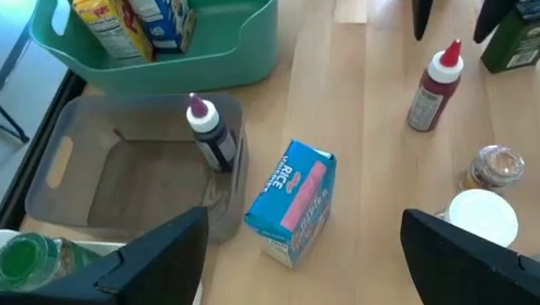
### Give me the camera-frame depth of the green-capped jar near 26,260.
About 10.4 inches from the camera.

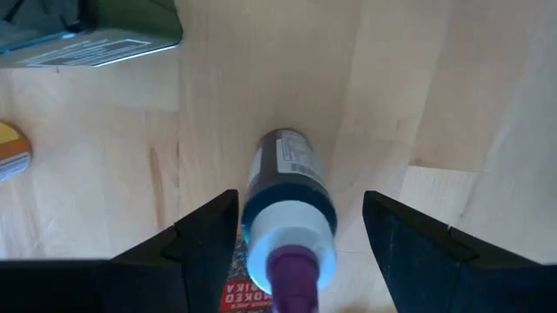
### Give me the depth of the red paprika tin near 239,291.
About 5.8 inches from the camera.

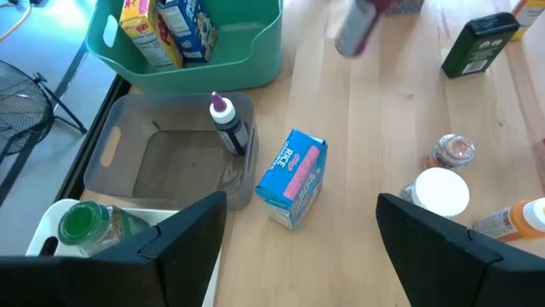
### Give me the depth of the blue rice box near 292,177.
About 9.7 inches from the camera.

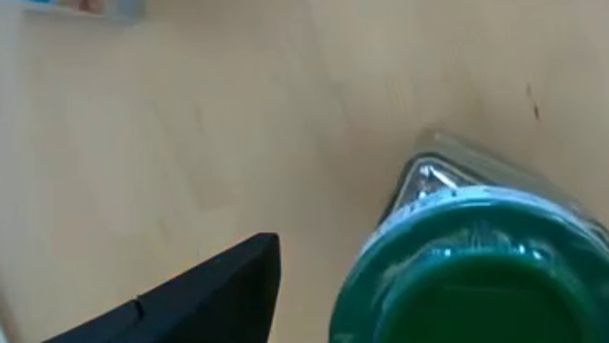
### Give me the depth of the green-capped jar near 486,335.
About 2.8 inches from the camera.

